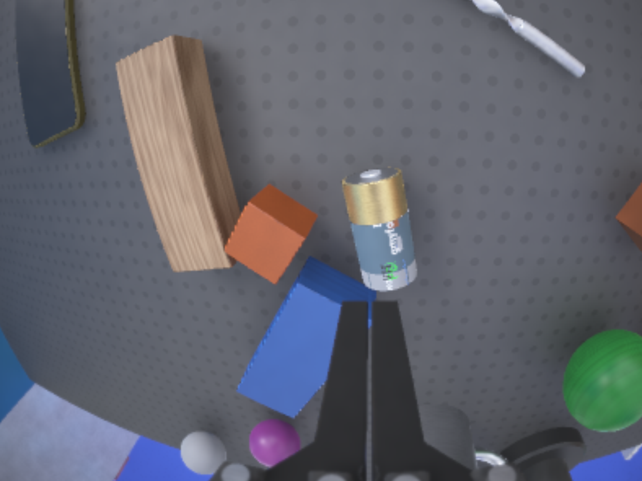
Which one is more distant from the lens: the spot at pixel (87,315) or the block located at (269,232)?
spot at pixel (87,315)
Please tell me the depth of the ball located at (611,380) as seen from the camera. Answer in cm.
12.6
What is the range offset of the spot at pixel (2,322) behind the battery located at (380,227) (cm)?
18.4
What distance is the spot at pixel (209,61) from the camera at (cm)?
14.5
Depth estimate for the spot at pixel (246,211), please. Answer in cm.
14.2
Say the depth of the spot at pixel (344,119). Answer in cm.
14.7
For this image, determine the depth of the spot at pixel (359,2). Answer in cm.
12.3
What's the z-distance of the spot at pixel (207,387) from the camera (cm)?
24.8
